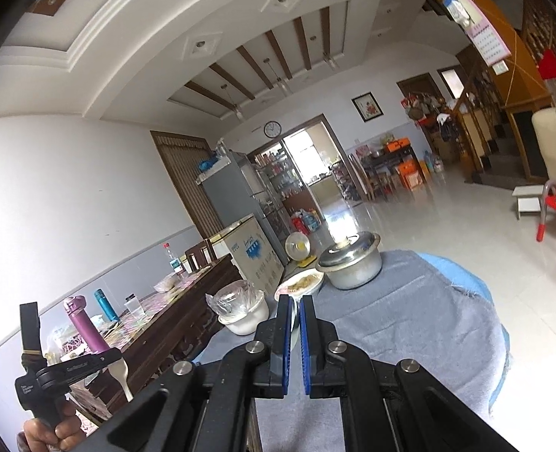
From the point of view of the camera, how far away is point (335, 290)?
705mm

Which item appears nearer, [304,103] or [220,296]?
[220,296]

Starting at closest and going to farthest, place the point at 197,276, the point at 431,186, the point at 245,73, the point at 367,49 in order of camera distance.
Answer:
the point at 197,276, the point at 245,73, the point at 431,186, the point at 367,49

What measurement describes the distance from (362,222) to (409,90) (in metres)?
3.292

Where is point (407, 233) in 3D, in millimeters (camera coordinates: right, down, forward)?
(1358, 68, 2195)

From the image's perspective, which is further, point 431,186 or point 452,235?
point 431,186

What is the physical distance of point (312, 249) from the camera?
349.9 cm

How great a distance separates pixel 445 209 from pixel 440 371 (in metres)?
2.516

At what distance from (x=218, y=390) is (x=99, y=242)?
1992mm

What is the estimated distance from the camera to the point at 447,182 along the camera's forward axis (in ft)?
9.488

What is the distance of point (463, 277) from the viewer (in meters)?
0.401

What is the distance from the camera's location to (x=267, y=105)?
4429mm

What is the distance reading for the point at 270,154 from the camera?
16.061 ft

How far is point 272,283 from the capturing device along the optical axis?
2.526 m

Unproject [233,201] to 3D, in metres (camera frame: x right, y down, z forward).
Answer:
(-0.630, -0.355, 3.277)

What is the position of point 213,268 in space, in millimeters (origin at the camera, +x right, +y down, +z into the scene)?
(-310, 197, 1072)

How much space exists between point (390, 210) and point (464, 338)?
3273mm

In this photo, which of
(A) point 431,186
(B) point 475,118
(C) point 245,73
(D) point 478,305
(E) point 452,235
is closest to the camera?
(D) point 478,305

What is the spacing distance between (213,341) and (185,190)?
8.325 ft

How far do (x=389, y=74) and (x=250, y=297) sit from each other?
529.8 centimetres

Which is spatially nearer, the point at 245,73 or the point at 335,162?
the point at 245,73

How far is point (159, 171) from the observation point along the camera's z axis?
2573 millimetres

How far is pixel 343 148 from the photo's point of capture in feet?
14.764
